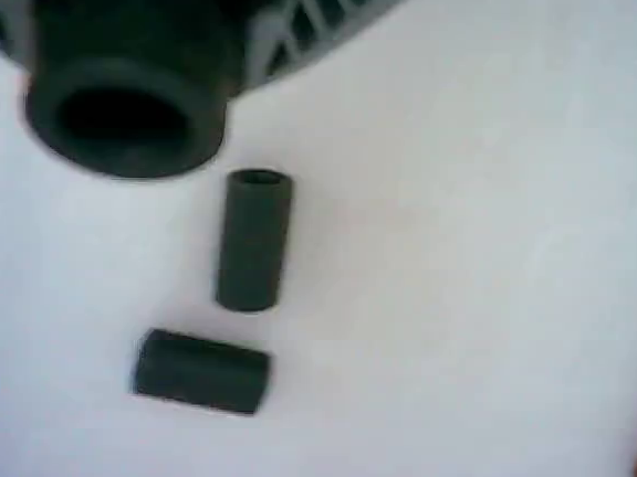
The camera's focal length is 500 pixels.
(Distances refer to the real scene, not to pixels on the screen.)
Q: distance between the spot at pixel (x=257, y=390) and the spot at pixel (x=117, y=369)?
A string stretched from the spot at pixel (x=257, y=390) to the spot at pixel (x=117, y=369) would measure 92 mm.

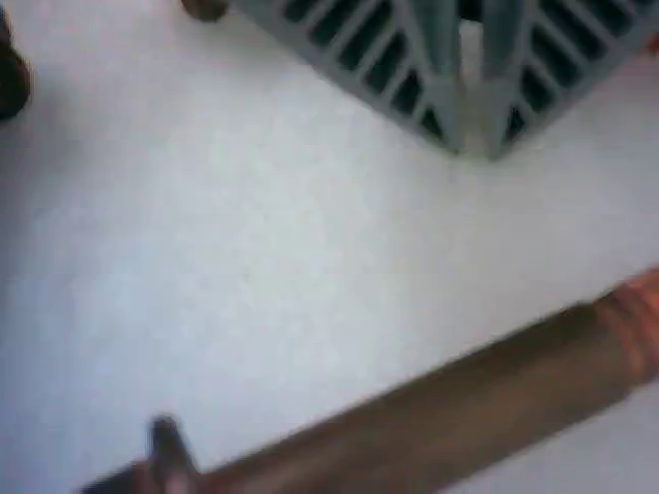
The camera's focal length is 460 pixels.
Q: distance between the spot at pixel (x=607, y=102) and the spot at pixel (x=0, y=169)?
A string stretched from the spot at pixel (x=607, y=102) to the spot at pixel (x=0, y=169) would measure 153 mm.

